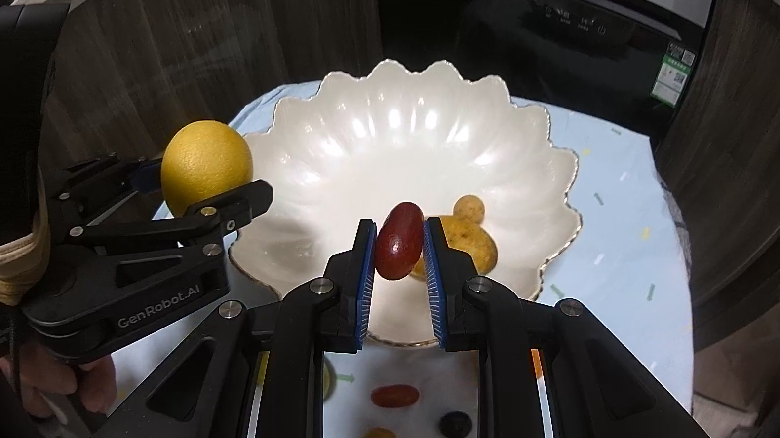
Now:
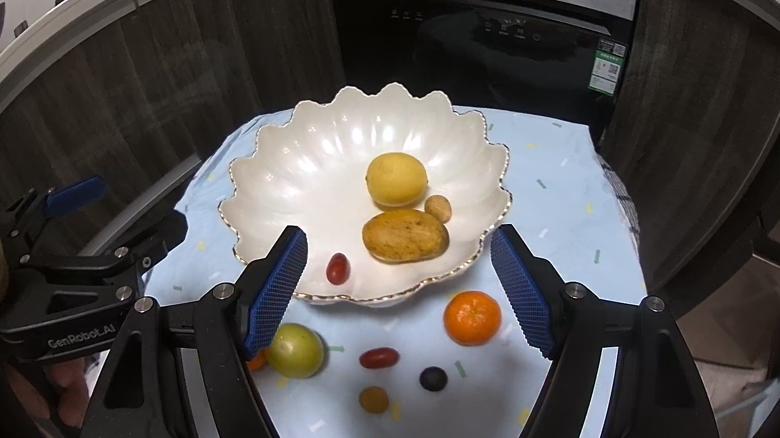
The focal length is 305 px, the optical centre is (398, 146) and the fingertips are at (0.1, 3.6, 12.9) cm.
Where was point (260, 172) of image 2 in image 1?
[275, 151]
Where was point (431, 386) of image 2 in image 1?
[452, 433]
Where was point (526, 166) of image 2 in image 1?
[583, 176]
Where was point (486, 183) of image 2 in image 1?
[545, 194]
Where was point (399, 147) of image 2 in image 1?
[442, 137]
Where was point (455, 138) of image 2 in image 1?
[511, 135]
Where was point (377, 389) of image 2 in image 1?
[385, 433]
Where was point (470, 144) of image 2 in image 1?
[528, 144]
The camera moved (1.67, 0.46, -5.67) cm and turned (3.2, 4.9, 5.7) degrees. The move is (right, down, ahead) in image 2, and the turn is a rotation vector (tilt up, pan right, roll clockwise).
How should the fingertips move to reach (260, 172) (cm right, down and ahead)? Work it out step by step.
Same point in image 1: (275, 151)
Lens distortion: too large to triangulate
Depth by eye ~ 31.8 cm
Right of the camera ~ -15.5 cm
Down from the camera ~ 2.9 cm
Offset = (right, down, depth) - fingertips = (-15.5, 2.9, 31.8) - (0.1, 3.6, 12.9) = (-15.6, -0.7, 18.9) cm
Would closing now pinch that exact spot? no
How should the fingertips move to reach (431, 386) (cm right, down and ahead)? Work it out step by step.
Same point in image 1: (452, 433)
Lens distortion: too large to triangulate
Depth by eye ~ 17.3 cm
Right of the camera ~ 2.5 cm
Down from the camera ~ 17.7 cm
Offset = (right, down, depth) - fingertips = (2.5, 17.7, 17.3) - (0.1, 3.6, 12.9) = (2.4, 14.1, 4.4) cm
Would closing now pinch that exact spot? no
